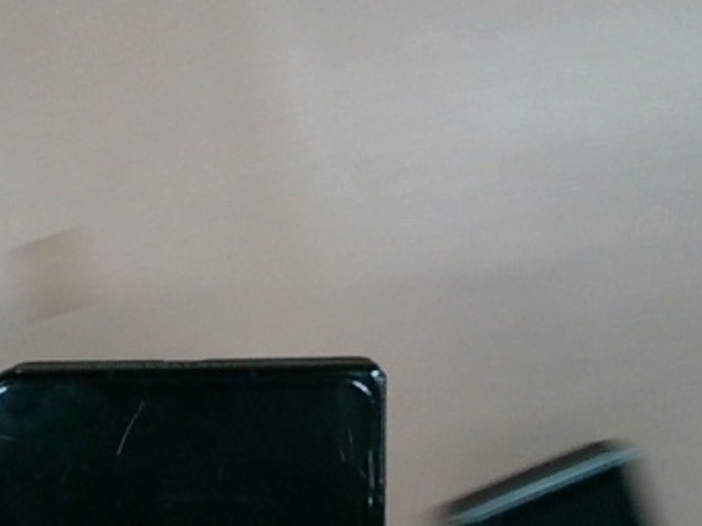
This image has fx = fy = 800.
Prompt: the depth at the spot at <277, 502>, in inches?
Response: About 5.2 in from the camera.

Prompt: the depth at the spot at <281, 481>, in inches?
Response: About 5.2 in from the camera.

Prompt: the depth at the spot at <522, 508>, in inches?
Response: About 12.1 in from the camera.

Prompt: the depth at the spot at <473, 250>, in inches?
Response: About 12.3 in from the camera.

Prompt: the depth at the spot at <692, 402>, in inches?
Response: About 13.0 in from the camera.

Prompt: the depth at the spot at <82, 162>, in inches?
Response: About 11.2 in from the camera.

